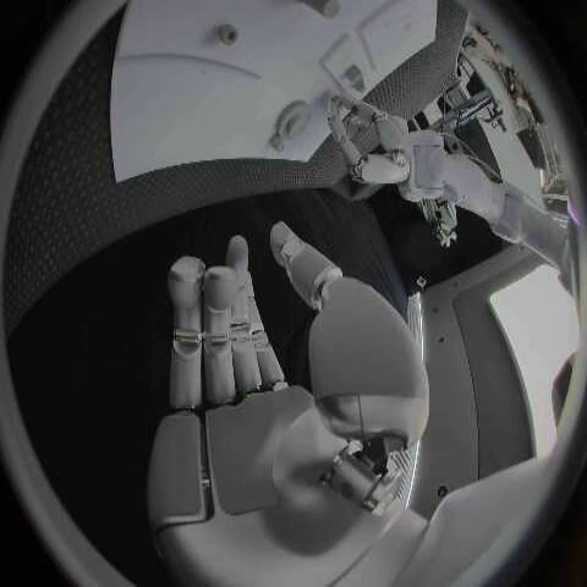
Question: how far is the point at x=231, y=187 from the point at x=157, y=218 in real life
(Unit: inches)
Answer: 5.6 inches

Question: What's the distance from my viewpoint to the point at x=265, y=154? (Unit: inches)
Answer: 10.2 inches

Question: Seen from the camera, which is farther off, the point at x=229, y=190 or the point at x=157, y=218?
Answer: The point at x=229, y=190

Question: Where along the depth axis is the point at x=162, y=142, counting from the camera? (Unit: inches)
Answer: 4.5 inches

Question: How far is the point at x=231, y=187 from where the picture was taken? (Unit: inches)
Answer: 11.1 inches

